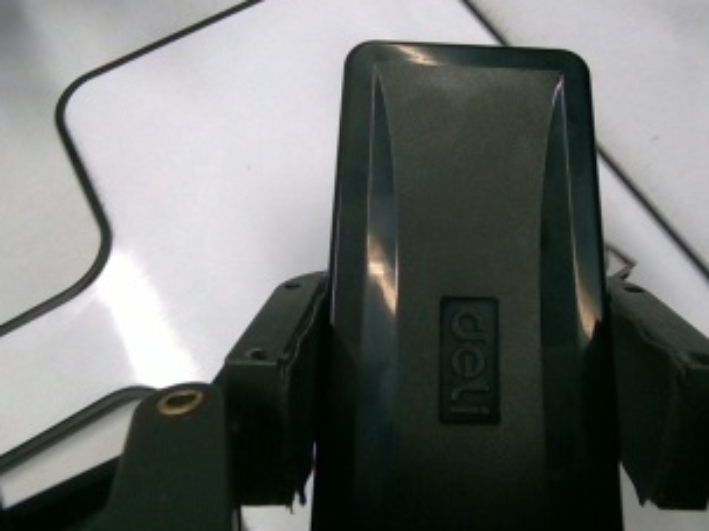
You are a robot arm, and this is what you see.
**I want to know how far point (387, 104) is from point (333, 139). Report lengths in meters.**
0.104 m.

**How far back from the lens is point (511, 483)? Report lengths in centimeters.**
6.6 cm.

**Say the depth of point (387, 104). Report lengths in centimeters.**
8.4 cm.

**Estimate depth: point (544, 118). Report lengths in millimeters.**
80 mm.

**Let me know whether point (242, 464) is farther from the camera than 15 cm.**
Nope.

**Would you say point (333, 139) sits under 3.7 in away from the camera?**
Nope.

